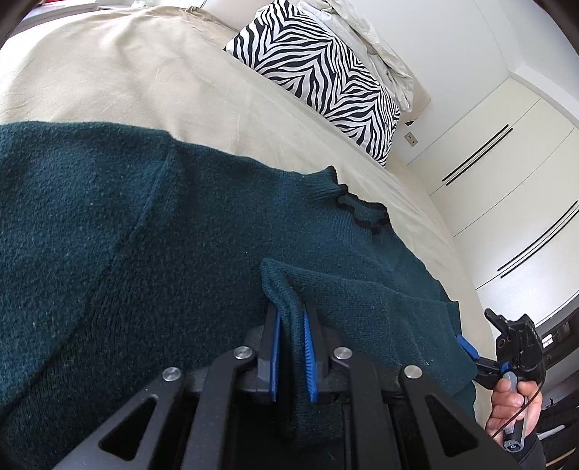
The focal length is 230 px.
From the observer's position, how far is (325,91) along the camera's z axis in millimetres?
530

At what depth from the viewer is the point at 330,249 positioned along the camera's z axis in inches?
6.76

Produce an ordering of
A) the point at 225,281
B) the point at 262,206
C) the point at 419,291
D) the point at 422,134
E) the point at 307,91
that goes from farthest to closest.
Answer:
the point at 422,134 > the point at 307,91 > the point at 419,291 > the point at 262,206 > the point at 225,281

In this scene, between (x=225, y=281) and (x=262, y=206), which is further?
(x=262, y=206)

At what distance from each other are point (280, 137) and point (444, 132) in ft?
7.433

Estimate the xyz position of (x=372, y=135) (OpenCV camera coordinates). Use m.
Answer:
(0.247, -0.298, 0.617)

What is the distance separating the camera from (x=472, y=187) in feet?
4.667

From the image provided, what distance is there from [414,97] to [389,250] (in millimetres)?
1908

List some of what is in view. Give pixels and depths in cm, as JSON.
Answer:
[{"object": "dark teal sweater", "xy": [96, 250], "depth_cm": 6.6}, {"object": "zebra pillow", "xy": [324, 73], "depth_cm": 50.9}]

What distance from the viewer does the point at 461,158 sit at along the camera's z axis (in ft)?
5.053

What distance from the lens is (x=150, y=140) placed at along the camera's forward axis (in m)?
0.099

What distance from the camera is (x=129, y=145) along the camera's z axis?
90 mm

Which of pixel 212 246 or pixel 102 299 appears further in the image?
pixel 212 246

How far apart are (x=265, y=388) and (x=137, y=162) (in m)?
0.111

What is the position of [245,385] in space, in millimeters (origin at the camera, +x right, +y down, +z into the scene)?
(-14, 48, 62)

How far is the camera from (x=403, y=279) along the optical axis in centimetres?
23.6

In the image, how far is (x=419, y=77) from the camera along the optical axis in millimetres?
1332

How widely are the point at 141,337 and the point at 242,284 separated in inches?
2.24
